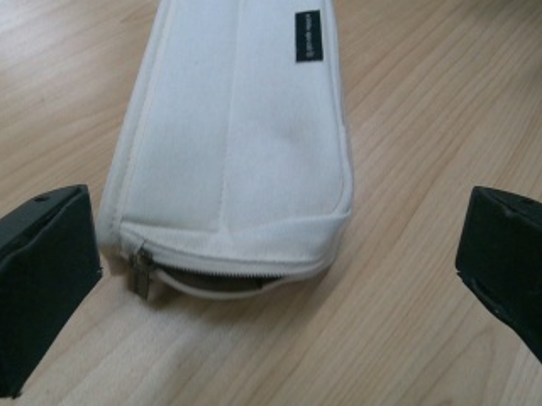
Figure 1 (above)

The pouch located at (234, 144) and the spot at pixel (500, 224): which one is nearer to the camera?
the spot at pixel (500, 224)
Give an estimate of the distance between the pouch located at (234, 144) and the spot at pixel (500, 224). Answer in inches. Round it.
~5 inches
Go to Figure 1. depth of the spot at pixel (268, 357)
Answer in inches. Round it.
~6 inches
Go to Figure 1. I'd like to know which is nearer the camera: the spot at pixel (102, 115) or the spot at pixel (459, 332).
the spot at pixel (459, 332)
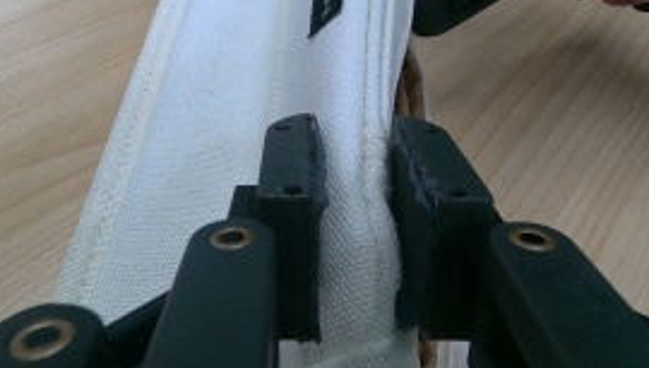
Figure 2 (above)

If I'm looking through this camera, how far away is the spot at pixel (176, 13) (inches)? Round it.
~9 inches
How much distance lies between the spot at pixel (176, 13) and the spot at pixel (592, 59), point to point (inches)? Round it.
~9 inches
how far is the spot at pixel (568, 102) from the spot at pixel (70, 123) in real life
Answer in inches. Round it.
~9 inches
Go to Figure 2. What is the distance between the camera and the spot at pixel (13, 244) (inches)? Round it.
~7 inches
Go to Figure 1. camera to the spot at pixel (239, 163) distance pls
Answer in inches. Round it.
~7 inches
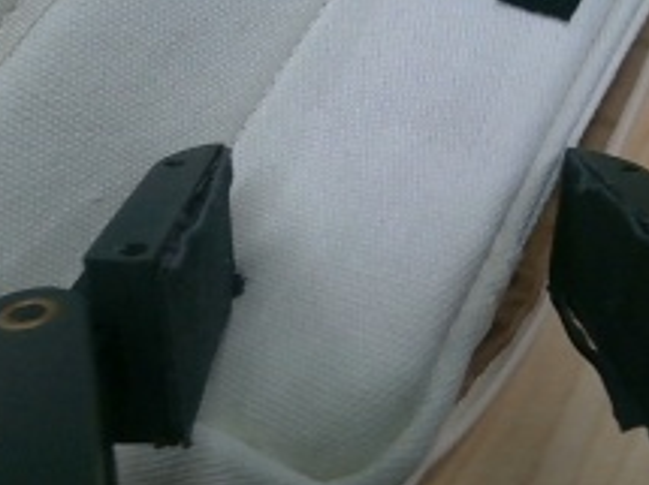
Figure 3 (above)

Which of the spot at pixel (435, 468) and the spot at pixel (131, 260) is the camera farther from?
the spot at pixel (435, 468)
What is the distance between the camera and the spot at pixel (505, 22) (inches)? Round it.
~5 inches
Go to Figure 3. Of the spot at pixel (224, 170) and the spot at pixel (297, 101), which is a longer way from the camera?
the spot at pixel (297, 101)
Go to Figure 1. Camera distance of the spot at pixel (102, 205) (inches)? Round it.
~7 inches
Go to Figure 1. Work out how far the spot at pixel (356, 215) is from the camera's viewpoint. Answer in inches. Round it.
~8 inches
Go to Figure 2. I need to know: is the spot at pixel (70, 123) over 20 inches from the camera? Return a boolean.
false
